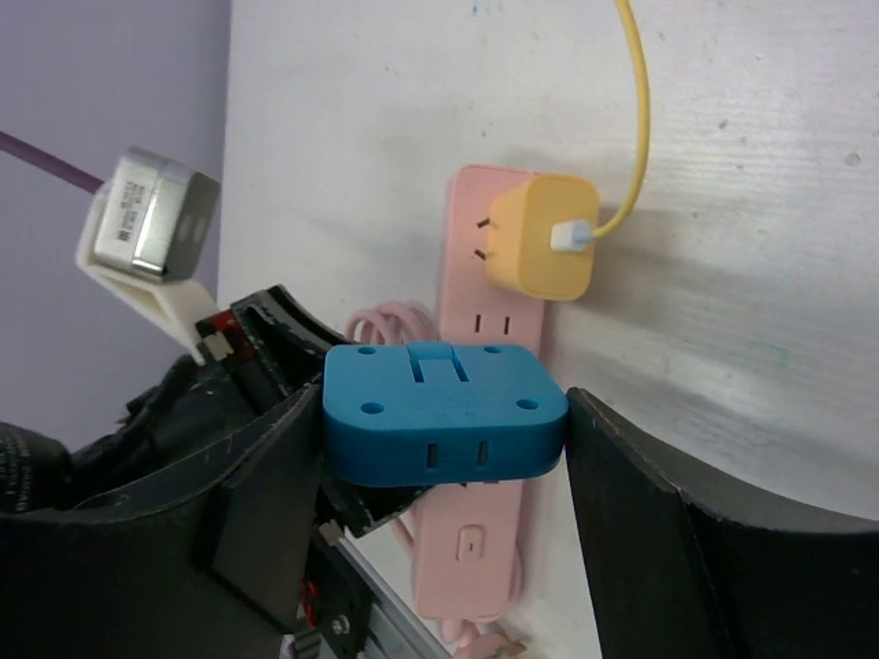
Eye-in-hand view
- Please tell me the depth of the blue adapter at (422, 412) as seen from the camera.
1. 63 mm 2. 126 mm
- 2
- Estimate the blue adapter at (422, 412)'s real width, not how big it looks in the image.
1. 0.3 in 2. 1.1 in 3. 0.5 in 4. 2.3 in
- 4
